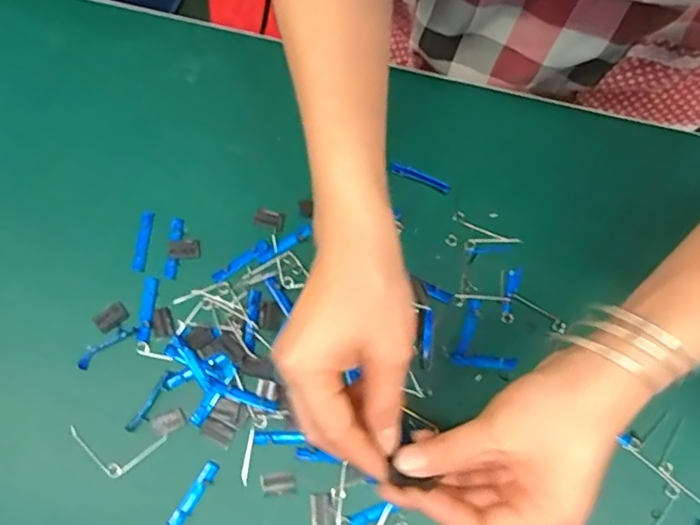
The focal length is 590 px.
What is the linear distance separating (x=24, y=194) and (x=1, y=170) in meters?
0.026

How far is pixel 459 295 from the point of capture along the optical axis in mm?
412

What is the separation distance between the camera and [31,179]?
1.494 ft

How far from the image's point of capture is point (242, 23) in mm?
858

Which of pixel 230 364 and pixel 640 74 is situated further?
pixel 640 74

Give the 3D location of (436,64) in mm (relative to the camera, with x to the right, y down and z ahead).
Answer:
(68, -158, 478)

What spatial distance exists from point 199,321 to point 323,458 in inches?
4.78

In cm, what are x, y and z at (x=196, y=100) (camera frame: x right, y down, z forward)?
(-11.9, -12.4, 45.4)

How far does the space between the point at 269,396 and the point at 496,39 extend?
30.3 cm

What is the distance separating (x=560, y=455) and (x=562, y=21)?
288 mm

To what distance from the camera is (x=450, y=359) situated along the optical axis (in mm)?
400

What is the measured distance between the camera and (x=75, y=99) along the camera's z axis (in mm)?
463

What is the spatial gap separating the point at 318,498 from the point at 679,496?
23.0 centimetres

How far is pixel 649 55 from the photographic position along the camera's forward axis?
0.423m

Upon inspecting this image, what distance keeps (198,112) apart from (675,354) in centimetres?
35.7

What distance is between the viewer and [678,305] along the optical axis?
29.0cm

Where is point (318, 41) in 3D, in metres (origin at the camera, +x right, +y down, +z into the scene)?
(-0.018, -0.117, 0.317)

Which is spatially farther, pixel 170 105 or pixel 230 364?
pixel 170 105

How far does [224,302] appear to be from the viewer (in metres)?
0.399

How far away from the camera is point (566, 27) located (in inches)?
15.95
